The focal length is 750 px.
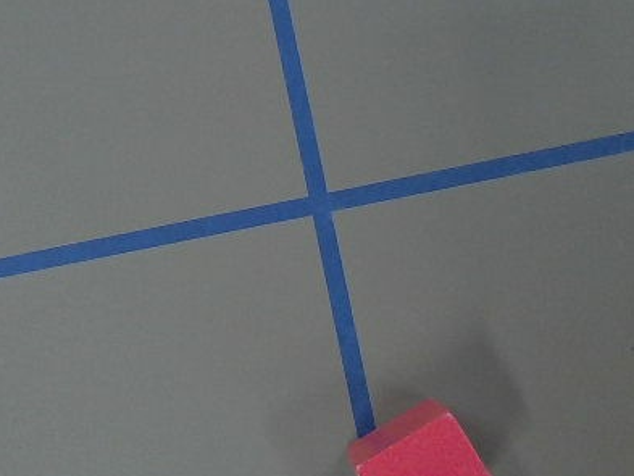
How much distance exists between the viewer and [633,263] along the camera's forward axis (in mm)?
397

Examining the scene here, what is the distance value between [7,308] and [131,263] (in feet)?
0.224

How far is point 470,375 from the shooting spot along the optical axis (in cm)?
39.0

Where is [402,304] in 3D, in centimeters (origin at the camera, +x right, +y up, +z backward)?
(4.4, -3.4, -39.1)

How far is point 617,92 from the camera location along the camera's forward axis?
1.319 ft

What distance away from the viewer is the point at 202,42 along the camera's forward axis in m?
0.393

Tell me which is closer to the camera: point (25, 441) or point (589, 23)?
point (25, 441)

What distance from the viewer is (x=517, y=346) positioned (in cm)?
39.2

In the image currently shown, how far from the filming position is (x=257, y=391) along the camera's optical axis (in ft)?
1.261

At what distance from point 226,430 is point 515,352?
0.154 meters

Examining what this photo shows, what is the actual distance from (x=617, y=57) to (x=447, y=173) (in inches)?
4.27

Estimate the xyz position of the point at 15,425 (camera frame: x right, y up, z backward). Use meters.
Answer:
(-0.155, -0.096, -0.377)

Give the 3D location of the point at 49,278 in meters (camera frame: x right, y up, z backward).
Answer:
(-0.139, -0.021, -0.382)

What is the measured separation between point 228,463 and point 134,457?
48 mm

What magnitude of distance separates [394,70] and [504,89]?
58 mm

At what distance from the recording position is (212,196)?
38.9 centimetres

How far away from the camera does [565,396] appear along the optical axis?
0.392m

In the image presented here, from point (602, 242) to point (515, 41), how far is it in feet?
0.377

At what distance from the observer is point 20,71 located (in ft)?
1.272
